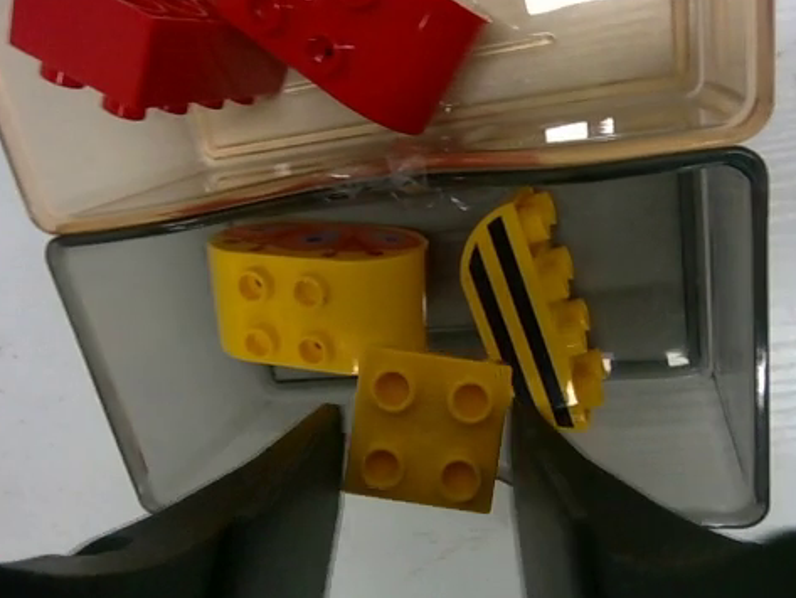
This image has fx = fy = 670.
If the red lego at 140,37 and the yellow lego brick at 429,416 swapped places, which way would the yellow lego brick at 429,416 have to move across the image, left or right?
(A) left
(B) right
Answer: (A) left
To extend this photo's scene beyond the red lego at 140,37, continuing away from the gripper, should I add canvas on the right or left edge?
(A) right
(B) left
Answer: (B) left
